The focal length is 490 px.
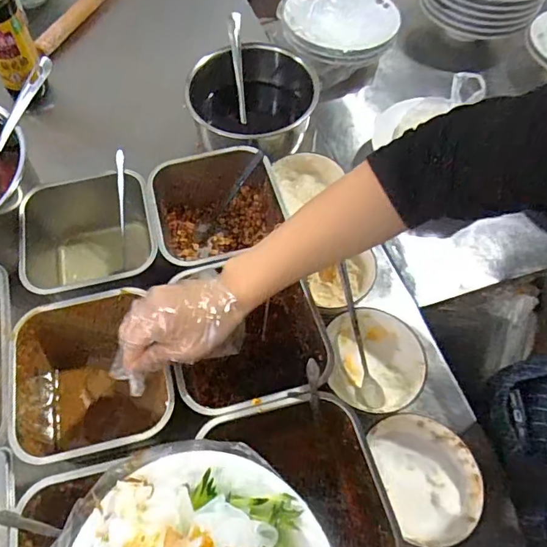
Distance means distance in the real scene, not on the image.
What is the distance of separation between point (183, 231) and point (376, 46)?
0.440 metres

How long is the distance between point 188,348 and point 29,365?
0.204 m

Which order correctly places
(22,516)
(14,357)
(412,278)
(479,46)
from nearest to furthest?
(22,516) → (14,357) → (412,278) → (479,46)

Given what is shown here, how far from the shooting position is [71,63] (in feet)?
2.900

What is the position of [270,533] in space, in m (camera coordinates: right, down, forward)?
(-0.005, 0.178, 0.365)

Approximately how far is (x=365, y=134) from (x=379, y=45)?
0.149 m

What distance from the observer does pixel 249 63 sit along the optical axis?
2.504ft

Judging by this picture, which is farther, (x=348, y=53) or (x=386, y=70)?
(x=386, y=70)

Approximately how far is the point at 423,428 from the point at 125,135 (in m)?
0.725

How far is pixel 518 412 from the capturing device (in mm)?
509

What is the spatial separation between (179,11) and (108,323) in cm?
75.8

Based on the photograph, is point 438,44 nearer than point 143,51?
Yes

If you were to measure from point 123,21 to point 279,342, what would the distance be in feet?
2.556

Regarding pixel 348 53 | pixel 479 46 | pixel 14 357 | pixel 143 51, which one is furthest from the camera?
pixel 143 51

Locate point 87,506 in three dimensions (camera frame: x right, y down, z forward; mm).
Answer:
(-140, 171, 372)

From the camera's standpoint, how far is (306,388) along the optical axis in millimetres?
496

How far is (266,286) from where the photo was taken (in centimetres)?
47.0

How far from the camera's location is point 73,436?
543 millimetres

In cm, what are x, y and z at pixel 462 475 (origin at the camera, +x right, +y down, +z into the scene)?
(18.6, 19.9, 54.5)

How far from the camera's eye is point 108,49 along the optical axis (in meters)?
0.949

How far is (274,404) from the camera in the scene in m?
0.486

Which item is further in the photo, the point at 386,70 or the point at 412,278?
the point at 386,70

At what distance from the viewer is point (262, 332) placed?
610 mm
